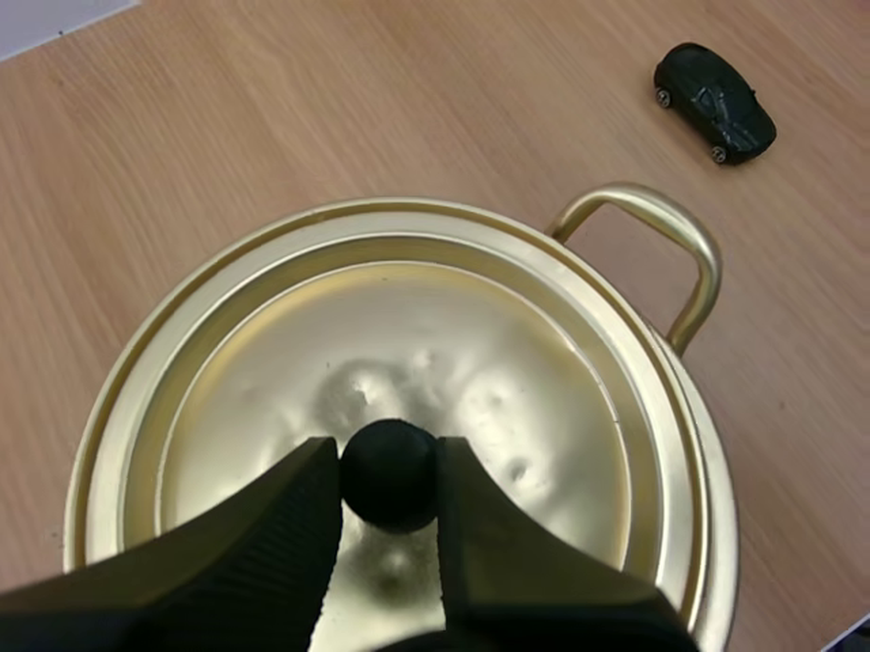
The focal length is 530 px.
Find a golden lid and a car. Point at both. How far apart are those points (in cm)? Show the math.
Golden lid: pixel (407, 353), depth ≈ 15.4 cm
Car: pixel (712, 103), depth ≈ 24.9 cm
Gap in the image plane ≈ 17.9 cm
Depth gap = 24.9 - 15.4 = 9.5 cm
Straight-line distance = sqrt(gap in the image plane^2 + depth gap^2) = sqrt(17.9^2 + 9.5^2) = 20.3 cm
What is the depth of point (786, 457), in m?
0.213
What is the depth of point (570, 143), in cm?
26.6
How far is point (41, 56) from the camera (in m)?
0.297
